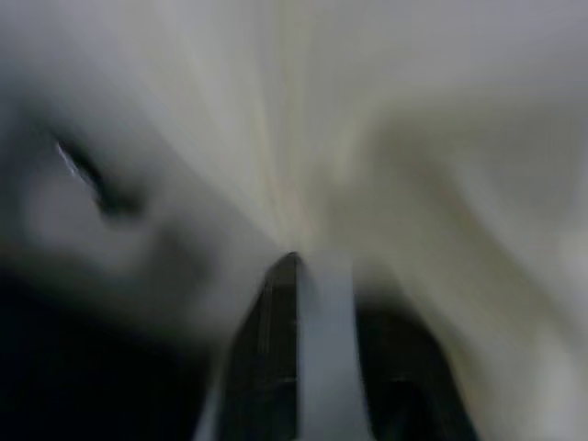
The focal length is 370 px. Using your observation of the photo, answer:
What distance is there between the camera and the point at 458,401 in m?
0.066

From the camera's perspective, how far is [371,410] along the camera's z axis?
0.067 m

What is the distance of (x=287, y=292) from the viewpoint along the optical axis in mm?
82

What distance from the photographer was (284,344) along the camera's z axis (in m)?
0.072

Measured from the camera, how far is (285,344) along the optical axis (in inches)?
2.84

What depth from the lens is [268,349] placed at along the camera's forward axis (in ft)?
0.231
